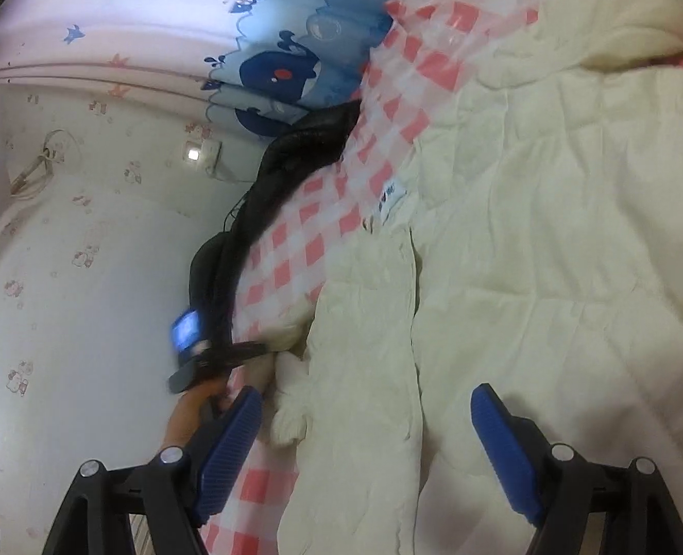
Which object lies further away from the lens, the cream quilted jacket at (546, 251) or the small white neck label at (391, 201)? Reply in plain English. For the cream quilted jacket at (546, 251) versus the small white neck label at (391, 201), the deeper object is the small white neck label.
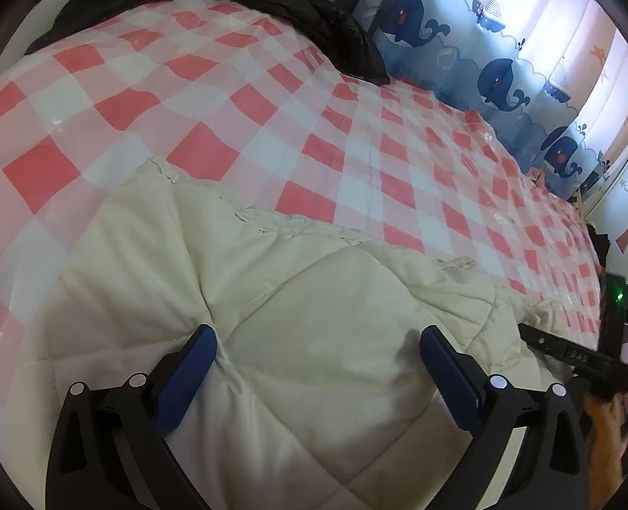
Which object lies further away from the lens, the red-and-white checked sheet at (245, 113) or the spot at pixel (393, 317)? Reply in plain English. For the red-and-white checked sheet at (245, 113) versus the spot at pixel (393, 317), the deeper object is the red-and-white checked sheet at (245, 113).
